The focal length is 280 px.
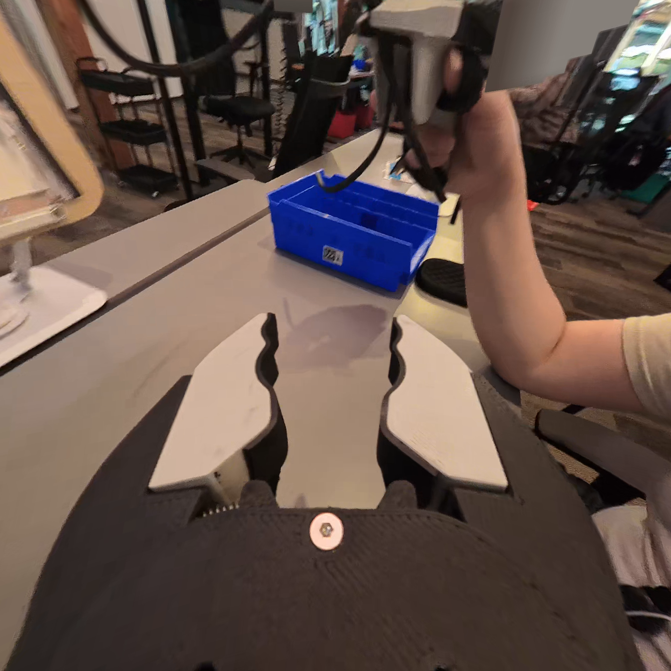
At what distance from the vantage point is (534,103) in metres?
1.495

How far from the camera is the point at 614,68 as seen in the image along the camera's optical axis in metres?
4.002

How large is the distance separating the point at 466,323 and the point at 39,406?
58.1 cm

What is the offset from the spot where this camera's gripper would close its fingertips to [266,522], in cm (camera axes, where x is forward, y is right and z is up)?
(-9.4, -1.1, -4.2)

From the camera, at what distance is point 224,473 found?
0.206ft

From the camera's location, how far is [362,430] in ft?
1.067

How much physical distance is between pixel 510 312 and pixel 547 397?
0.132 m

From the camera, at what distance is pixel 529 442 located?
0.070 m

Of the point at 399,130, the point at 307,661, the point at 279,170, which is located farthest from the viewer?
the point at 399,130

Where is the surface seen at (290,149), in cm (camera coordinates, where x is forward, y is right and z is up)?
(107.6, -17.0, 71.3)

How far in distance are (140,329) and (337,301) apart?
29.3 centimetres

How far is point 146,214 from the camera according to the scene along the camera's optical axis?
6.638ft

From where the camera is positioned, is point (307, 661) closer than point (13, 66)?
Yes

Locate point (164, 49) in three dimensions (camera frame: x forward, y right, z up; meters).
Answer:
(4.121, -2.509, 4.187)

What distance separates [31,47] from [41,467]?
16.512 feet

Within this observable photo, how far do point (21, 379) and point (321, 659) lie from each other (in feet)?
1.484

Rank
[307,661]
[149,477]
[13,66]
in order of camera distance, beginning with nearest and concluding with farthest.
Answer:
[307,661] → [149,477] → [13,66]

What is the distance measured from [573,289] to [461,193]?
227.3 centimetres

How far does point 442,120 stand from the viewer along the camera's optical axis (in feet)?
0.747

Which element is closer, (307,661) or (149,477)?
(307,661)

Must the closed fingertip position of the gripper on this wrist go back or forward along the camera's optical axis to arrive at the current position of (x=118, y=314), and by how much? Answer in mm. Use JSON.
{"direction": "forward", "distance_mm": 259}

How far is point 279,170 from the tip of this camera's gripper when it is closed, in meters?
1.175

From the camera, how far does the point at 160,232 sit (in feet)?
1.866

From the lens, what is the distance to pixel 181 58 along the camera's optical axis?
187.1cm

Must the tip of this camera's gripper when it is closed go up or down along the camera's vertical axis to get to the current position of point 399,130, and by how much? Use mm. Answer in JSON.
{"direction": "up", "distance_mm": 1149}

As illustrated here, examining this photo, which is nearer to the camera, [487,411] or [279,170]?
[487,411]

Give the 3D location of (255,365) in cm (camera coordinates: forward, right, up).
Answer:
(9.4, -2.6, -1.0)
